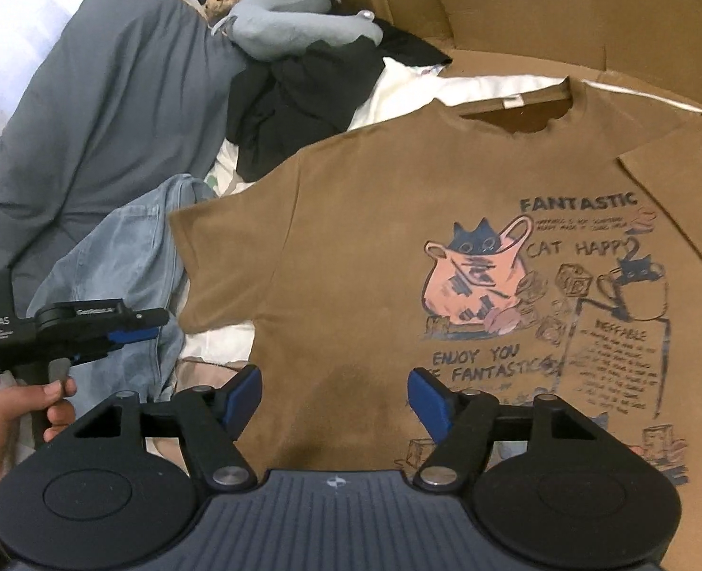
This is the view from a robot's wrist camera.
Prompt: Order the point at 492,108 and the point at 179,250 by distance to the camera: which is closest?
Response: The closer one is the point at 492,108.

Prompt: Order the point at 561,301 and the point at 473,221 by distance to the camera: which is closest?
Response: The closer one is the point at 561,301.

Prompt: Order the point at 246,88 and the point at 448,349 by distance to the camera: which is closest?
Response: The closer one is the point at 448,349.

